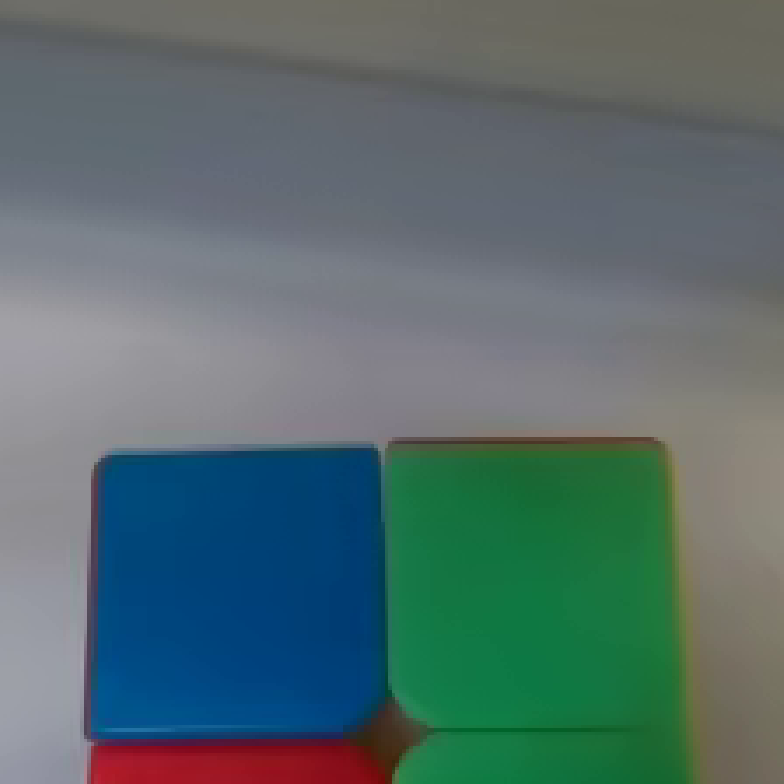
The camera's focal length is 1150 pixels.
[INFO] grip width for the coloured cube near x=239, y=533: 23 mm
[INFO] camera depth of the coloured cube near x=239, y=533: 91 mm
